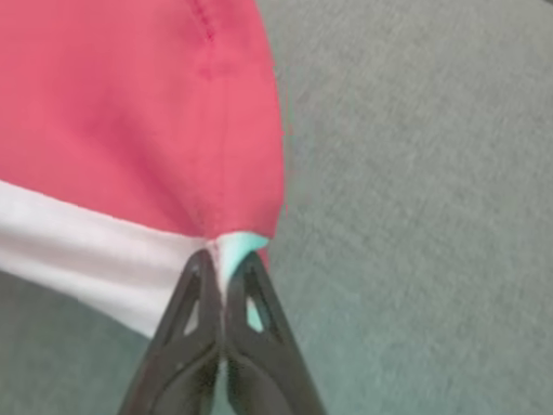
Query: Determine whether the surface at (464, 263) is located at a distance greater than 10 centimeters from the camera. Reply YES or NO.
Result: YES
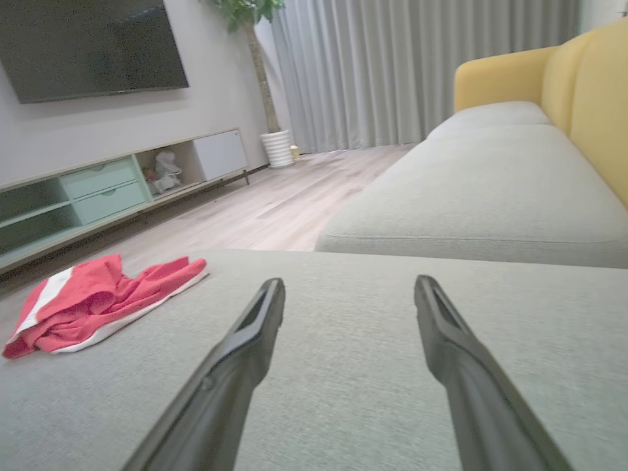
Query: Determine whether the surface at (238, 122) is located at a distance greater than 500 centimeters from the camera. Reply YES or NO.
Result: NO
